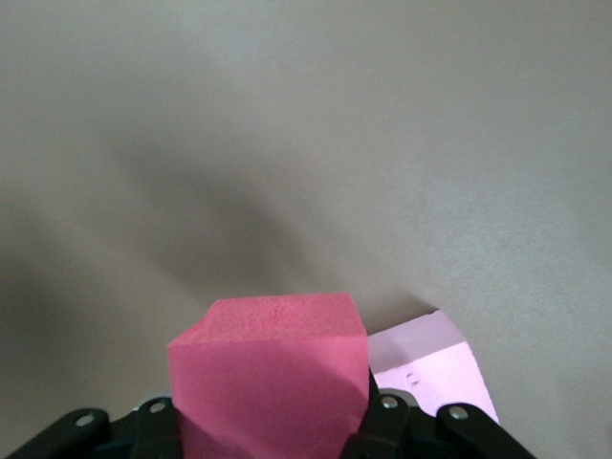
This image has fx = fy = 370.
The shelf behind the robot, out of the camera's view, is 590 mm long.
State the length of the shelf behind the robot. 590 mm
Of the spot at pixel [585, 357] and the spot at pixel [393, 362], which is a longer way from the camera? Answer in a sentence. It would be the spot at pixel [585, 357].
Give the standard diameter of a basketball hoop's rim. 18 inches (about 46 cm)
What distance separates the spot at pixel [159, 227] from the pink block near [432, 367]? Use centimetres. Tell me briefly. Somewhere around 21.4 centimeters.
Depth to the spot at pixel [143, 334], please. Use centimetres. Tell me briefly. Looks like 29.3 centimeters.
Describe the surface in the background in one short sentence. It is a plain, smooth greyish-beige surface with soft shadows on it.
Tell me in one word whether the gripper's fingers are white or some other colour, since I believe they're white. Black
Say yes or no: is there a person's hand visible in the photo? No, no hand is visible.
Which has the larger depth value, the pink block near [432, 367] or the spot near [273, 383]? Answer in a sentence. The farther one is the pink block.
